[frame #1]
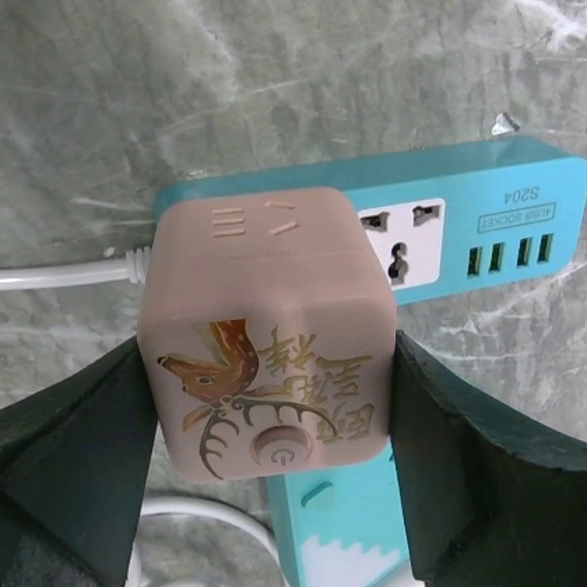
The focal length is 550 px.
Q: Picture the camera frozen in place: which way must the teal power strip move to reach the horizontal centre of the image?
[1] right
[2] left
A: [2]
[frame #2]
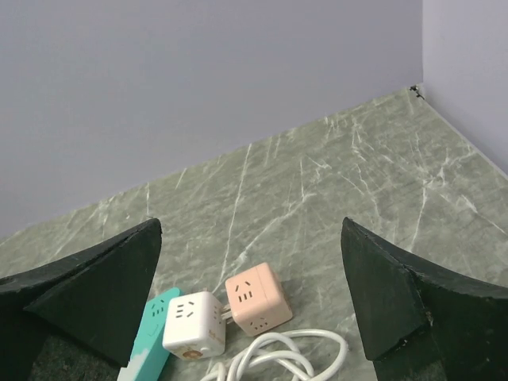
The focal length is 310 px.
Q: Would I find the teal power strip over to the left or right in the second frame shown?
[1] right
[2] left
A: [2]
